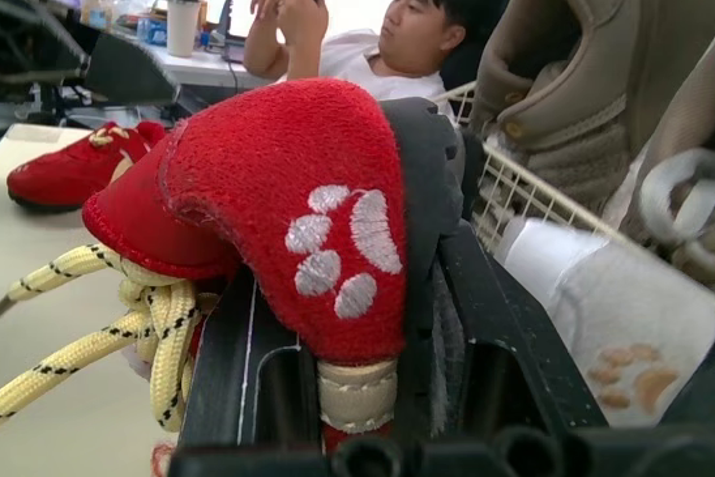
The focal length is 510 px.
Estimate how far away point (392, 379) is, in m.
0.071
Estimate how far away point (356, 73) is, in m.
1.133
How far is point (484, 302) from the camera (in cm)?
6.6
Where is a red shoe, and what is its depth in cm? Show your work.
Location: (58, 180)
Edge pixels: (17, 202), (165, 130)
Size in pixels = sqrt((165 - 17)^2 + (202 - 130)^2) = 165 px
Real size ≈ 16.4 cm
Distance = focal length * real size / size in pixels = 510 * 16.4 / 165 = 50.7 cm
